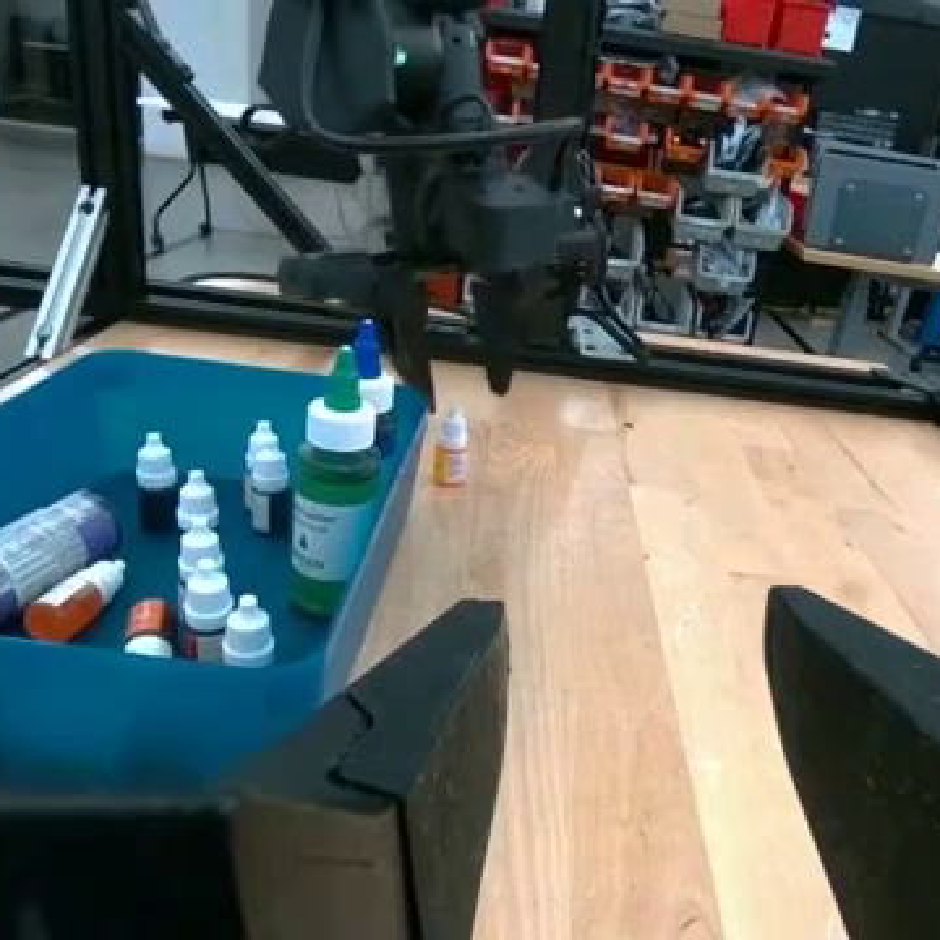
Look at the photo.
<question>The taller green bottle near (x=335, y=486) narrower than 0.7 inches?</question>
<answer>no</answer>
<question>Please state how far the tiny orange bottle near (x=63, y=612) has to travel left/right, up/down and forward/back, in directions relative to the camera, to get to the taller green bottle near (x=335, y=486).</question>
<answer>right 3.8 inches / up 1.9 inches / forward 1.1 inches</answer>
<question>right or left: where does the tiny orange bottle near (x=63, y=612) have to go to get to the small white-capped bottle near (x=249, y=641)?</question>
<answer>right</answer>
<question>Determine whether the small white-capped bottle near (x=249, y=641) is down or up from the taller green bottle near (x=335, y=486) in the image.</question>
<answer>down</answer>
